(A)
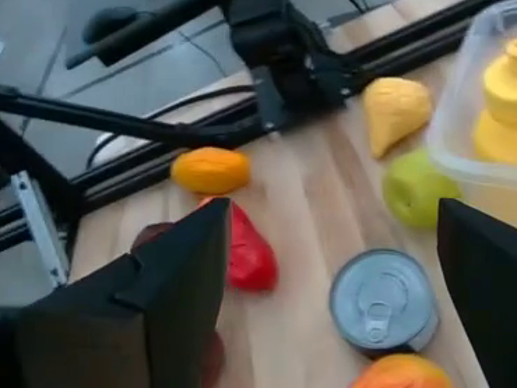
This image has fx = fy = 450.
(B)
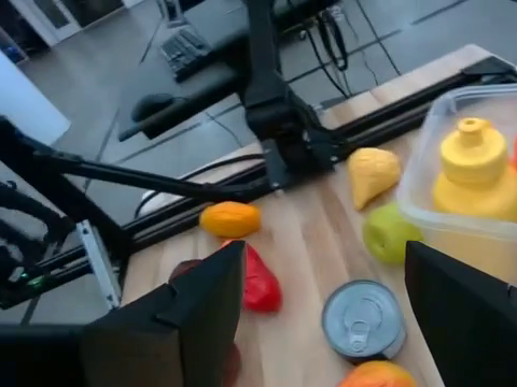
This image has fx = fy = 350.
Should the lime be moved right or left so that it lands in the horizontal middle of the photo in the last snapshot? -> left
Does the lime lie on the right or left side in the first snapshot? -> right
